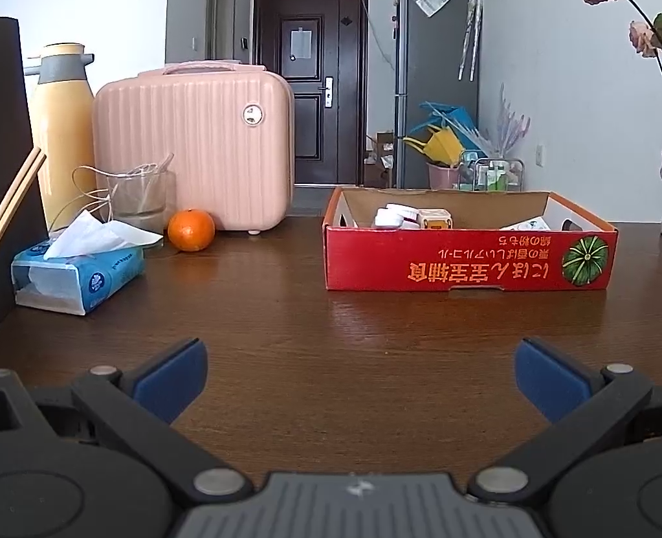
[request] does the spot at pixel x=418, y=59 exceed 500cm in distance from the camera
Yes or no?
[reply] no
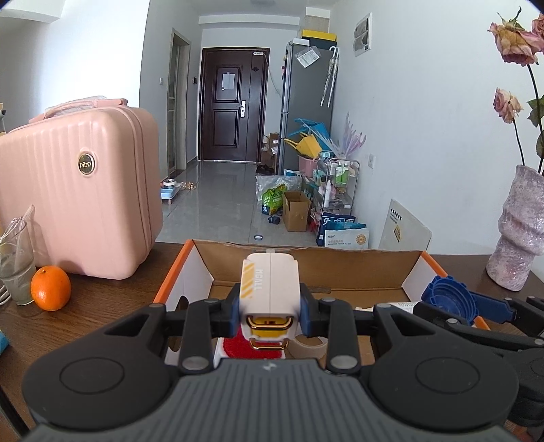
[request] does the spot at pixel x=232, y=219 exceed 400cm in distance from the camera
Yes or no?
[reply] no
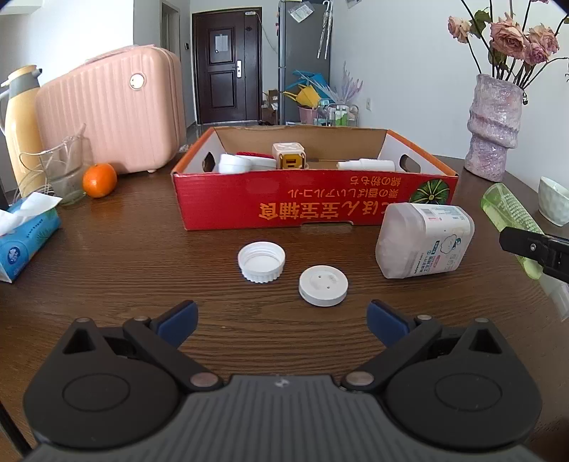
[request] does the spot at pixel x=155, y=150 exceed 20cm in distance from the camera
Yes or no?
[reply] yes
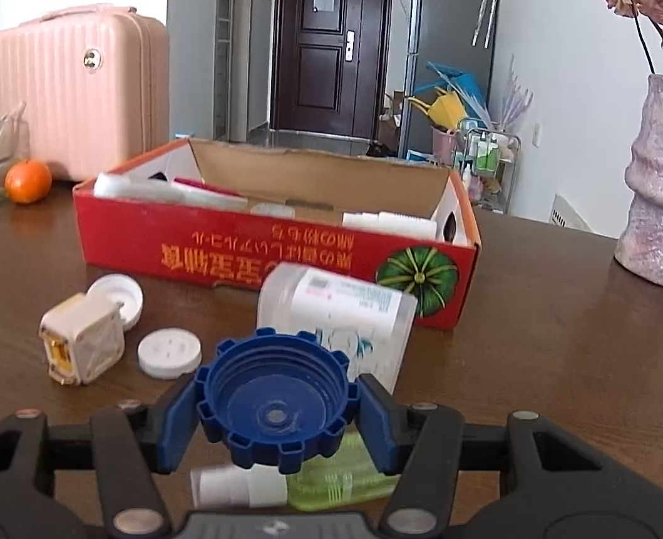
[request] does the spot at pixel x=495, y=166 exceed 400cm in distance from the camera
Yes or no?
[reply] no
